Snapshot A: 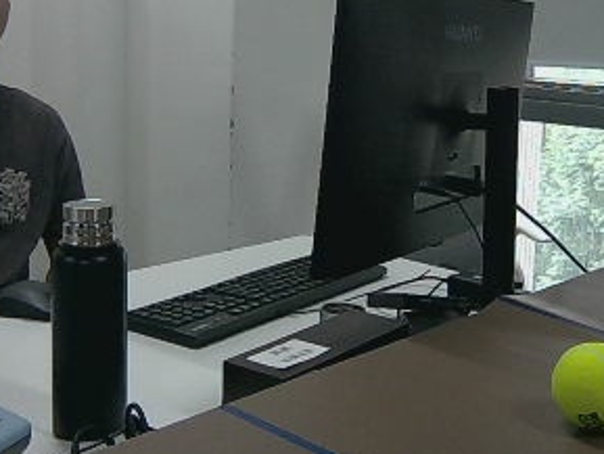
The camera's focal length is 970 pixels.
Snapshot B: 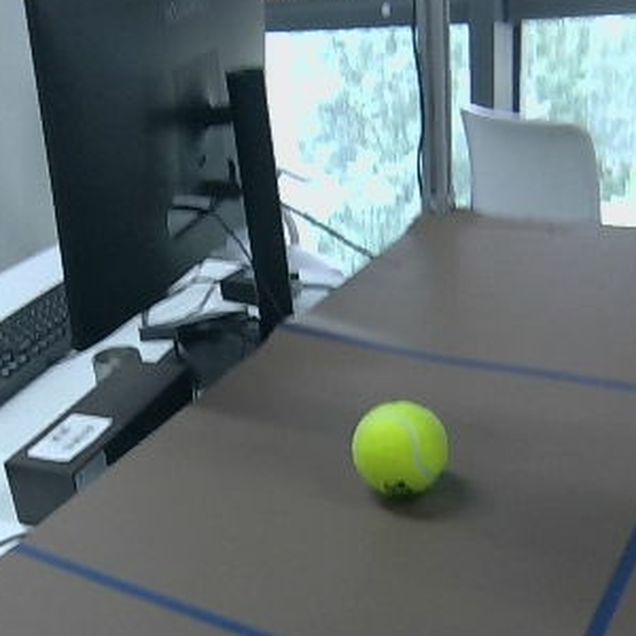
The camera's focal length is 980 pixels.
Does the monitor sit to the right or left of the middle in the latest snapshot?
left
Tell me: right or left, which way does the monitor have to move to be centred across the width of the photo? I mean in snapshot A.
left
